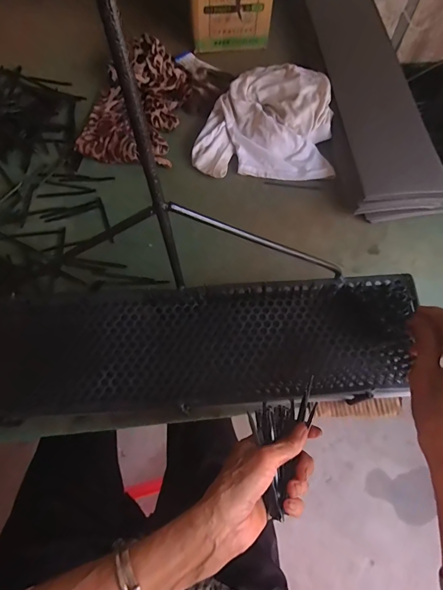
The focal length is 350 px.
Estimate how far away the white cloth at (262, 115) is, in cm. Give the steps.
Endpoints: (197, 137), (330, 136)
True size ≈ 24.6 cm
Apparent size = √((330 - 197)² + (137 - 136)²) = 133 px
Depth = focal length · true size / apparent size = 350 · 24.6 / 133 = 64.7 cm
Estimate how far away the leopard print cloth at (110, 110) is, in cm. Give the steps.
Endpoints: (152, 35), (118, 164)
True size ≈ 24.2 cm
Apparent size = √((152 - 118)² + (164 - 35)²) = 133 px
Depth = focal length · true size / apparent size = 350 · 24.2 / 133 = 63.7 cm
